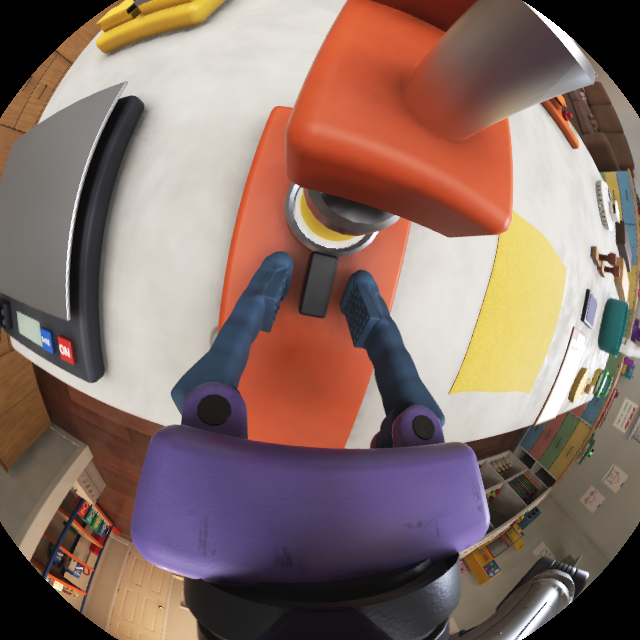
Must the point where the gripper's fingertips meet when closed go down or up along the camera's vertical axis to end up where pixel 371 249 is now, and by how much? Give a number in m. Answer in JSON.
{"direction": "up", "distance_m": 0.025}

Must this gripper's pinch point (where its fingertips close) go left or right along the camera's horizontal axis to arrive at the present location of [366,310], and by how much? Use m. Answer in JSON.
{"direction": "right", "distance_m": 0.023}

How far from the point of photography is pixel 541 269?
195mm

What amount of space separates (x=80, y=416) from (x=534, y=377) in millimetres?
2265

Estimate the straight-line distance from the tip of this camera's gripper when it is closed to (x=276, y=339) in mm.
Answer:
48

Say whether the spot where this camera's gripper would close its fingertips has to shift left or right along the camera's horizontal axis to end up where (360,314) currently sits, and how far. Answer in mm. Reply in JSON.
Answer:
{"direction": "right", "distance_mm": 22}

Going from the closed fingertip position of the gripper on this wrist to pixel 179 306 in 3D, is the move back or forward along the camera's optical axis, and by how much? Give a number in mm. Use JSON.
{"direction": "forward", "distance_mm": 21}

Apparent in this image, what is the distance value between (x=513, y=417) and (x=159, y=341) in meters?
0.493

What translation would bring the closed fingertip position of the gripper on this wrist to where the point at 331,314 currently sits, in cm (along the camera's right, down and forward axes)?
(0.9, 1.8, 1.8)

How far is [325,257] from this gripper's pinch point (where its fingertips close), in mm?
17

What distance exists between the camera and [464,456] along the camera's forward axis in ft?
0.149

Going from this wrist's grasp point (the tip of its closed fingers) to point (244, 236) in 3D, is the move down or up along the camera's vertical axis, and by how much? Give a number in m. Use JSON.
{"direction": "up", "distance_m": 0.030}

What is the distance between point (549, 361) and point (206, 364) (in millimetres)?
473

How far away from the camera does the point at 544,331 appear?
8.77 inches

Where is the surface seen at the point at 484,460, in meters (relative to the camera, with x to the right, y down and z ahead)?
(1.460, 1.247, 1.378)

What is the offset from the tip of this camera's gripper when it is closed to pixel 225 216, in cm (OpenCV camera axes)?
(-6.7, -5.3, 1.0)

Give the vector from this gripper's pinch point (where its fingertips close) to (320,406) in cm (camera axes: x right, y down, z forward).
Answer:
(0.2, 9.0, 3.5)

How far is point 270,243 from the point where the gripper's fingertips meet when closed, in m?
0.039

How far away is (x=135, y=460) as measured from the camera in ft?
3.339

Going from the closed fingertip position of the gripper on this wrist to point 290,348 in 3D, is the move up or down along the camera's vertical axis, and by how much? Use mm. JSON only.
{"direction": "down", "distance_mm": 42}
